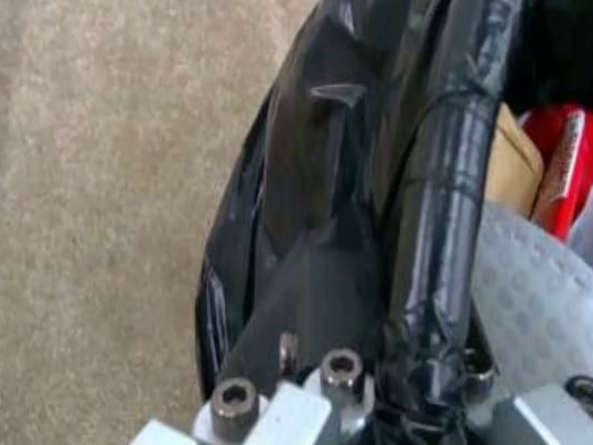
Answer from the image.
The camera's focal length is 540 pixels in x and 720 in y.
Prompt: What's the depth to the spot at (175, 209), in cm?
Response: The camera is 48.0 cm from the spot at (175, 209).

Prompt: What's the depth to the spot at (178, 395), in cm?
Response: The camera is 42.1 cm from the spot at (178, 395).

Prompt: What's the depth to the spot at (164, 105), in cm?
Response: The camera is 51.7 cm from the spot at (164, 105).

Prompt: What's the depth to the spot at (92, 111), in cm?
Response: The camera is 49.6 cm from the spot at (92, 111).

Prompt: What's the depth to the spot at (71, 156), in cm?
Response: The camera is 47.6 cm from the spot at (71, 156).

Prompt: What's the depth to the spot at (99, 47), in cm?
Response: The camera is 52.4 cm from the spot at (99, 47).

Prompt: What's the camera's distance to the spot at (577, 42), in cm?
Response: Around 21.4 cm.

